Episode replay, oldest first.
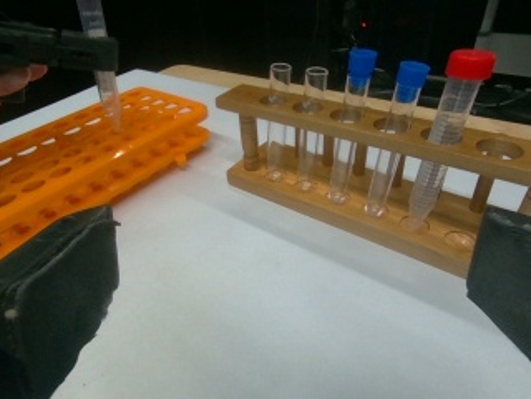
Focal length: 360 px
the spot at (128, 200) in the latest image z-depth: 0.330m.
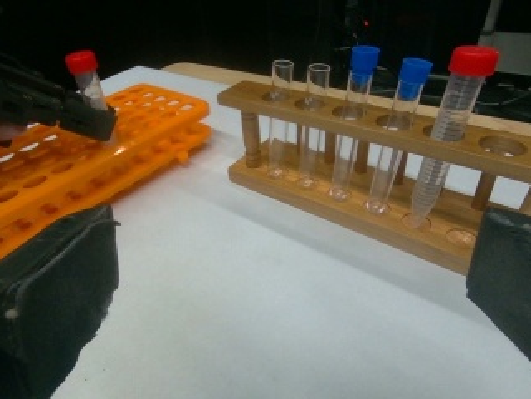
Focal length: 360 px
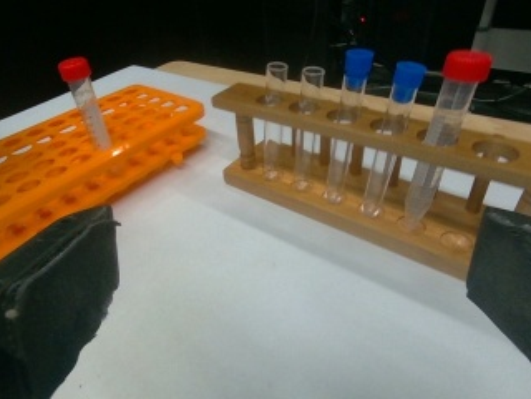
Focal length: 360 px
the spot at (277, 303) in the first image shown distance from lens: 0.231m.
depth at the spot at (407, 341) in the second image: 0.204m.
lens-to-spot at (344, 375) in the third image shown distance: 0.194m.
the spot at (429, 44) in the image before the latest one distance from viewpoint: 1.499m.
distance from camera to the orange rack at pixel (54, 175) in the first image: 0.288m.
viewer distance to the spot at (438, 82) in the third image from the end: 2.041m.
